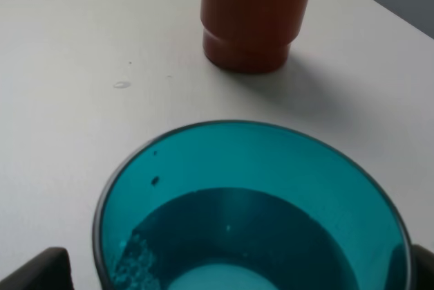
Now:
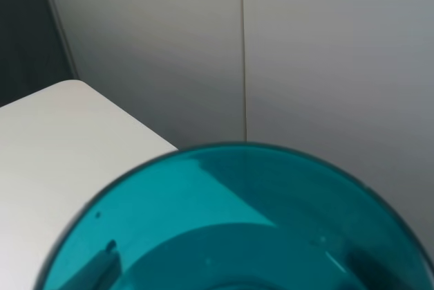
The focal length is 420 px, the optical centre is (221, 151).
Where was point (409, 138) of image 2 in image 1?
out of view
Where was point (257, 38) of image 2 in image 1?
out of view
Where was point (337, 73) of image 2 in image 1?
out of view
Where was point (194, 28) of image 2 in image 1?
out of view
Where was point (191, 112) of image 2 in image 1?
out of view
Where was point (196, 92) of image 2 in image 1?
out of view
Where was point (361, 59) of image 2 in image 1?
out of view
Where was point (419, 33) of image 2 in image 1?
out of view
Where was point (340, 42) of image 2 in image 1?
out of view
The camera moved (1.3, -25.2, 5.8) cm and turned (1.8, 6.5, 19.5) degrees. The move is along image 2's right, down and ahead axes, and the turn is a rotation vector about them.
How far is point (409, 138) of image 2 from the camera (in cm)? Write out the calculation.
Match in image 1: out of view, so can't triangulate
Depth: about 38.0 cm
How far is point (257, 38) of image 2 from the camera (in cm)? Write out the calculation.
Match in image 1: out of view, so can't triangulate
Depth: about 45.3 cm
